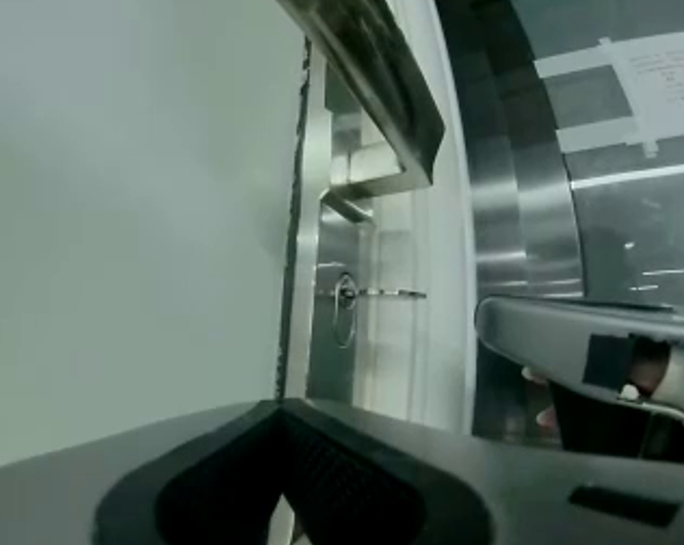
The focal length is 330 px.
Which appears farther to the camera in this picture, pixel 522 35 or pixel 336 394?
pixel 522 35

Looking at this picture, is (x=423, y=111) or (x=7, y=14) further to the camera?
(x=423, y=111)

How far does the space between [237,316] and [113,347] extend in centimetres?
5.1

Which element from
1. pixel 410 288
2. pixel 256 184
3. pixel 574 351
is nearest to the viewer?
pixel 574 351

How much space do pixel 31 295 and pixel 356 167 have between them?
0.498 ft

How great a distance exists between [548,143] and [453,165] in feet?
1.318

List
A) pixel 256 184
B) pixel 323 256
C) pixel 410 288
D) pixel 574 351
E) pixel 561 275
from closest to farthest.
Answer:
pixel 574 351, pixel 256 184, pixel 323 256, pixel 410 288, pixel 561 275

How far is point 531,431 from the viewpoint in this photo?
45.0 cm

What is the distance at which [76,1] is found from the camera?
61 mm

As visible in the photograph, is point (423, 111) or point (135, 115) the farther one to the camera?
point (423, 111)

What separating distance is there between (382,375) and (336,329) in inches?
2.11

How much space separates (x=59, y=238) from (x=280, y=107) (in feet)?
0.406

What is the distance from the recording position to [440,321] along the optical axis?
0.770 feet

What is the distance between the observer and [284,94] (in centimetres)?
15.6

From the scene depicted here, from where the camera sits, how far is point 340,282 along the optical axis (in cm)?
17.0

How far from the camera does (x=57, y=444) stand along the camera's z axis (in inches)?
2.48

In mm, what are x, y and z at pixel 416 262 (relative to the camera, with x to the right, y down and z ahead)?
(50, -6, 221)

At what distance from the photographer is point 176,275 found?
0.330 ft

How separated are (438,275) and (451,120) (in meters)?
0.167

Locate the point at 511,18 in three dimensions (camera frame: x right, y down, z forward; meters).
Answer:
(0.413, -0.558, 0.598)

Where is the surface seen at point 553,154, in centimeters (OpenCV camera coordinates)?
(38.6, -20.1, 53.4)

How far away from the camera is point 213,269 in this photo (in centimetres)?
11.5

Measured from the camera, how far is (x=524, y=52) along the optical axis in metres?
0.578
